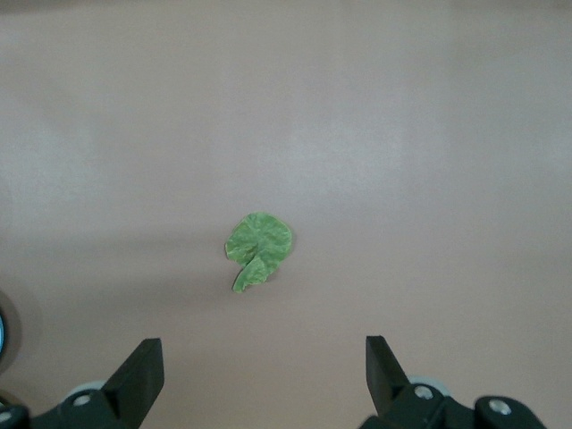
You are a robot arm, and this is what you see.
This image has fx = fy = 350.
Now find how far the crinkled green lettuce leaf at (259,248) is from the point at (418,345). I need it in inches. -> Just about 13.4 inches.
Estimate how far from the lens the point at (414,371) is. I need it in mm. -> Estimated at 633 millimeters.
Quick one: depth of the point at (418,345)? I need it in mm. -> About 630 millimeters.
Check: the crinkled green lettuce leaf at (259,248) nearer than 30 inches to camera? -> yes
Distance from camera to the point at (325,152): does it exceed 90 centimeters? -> no
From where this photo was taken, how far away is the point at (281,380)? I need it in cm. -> It's about 62.9 centimeters away.
